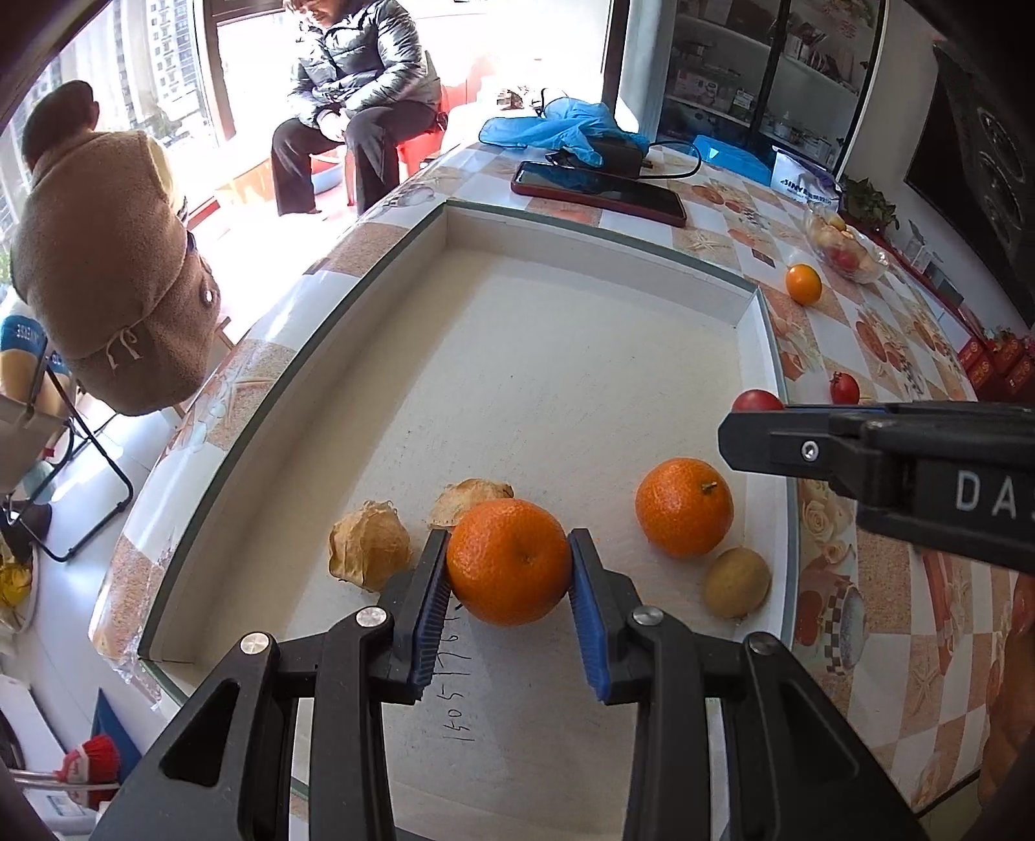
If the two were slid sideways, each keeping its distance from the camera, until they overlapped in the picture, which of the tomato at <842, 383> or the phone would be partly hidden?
the phone
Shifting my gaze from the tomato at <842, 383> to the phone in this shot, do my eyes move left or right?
left
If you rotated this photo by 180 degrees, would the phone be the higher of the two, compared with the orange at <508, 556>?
no
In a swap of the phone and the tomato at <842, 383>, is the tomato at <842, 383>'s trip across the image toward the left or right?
left
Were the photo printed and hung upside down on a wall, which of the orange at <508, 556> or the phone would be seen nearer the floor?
the phone
